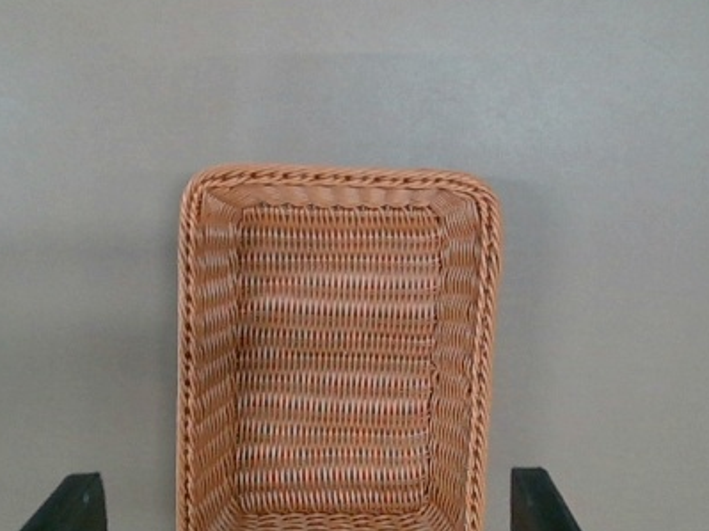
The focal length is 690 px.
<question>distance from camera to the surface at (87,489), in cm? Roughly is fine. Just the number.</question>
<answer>15</answer>
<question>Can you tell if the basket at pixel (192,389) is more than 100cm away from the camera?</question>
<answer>no</answer>
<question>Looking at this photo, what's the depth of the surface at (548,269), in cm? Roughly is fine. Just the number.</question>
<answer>59</answer>
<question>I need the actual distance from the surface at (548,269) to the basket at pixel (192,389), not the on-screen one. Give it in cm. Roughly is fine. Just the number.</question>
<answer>31</answer>
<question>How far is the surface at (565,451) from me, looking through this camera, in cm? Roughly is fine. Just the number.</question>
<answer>61</answer>
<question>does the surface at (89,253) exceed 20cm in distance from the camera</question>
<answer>yes</answer>
